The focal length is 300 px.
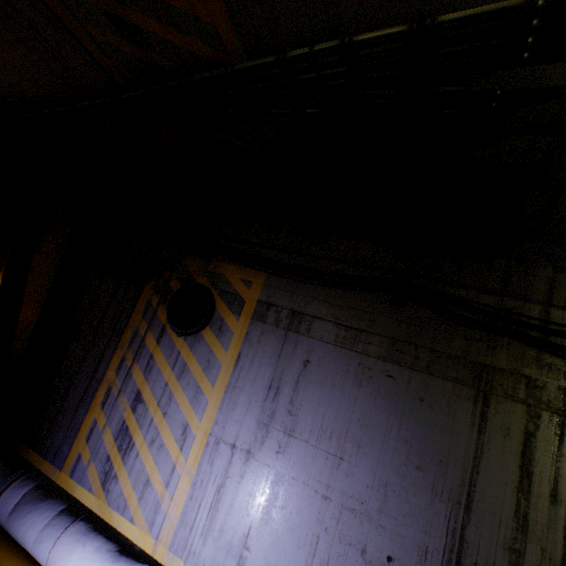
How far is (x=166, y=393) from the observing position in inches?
172

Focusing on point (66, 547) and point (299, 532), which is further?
point (299, 532)

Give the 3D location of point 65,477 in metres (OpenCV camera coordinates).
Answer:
(-3.16, 2.83, 4.43)

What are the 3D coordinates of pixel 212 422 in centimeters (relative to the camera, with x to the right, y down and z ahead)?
(-94, 186, 403)

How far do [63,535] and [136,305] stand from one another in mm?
2965

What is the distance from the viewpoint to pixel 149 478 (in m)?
4.05

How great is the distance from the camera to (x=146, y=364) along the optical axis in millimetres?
4621

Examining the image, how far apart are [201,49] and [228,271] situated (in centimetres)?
277

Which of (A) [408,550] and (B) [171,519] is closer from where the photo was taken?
(A) [408,550]

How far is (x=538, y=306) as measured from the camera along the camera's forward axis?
334cm

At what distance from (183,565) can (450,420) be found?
138 inches

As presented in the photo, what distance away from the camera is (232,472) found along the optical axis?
148 inches

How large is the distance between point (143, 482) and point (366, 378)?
327 cm

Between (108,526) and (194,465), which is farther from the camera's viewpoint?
(194,465)

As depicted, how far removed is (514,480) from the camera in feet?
9.68

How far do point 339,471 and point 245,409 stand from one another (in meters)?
1.33

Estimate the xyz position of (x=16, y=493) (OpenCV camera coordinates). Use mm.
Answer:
(-2812, 2232, 3219)

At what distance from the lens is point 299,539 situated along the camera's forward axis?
3.33 meters

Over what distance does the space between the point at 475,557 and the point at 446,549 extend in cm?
24

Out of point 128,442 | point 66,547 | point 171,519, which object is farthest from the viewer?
point 128,442

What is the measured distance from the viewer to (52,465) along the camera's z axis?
15.0ft

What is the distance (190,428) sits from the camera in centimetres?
410

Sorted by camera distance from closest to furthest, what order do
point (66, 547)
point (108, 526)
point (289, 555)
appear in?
point (66, 547), point (108, 526), point (289, 555)
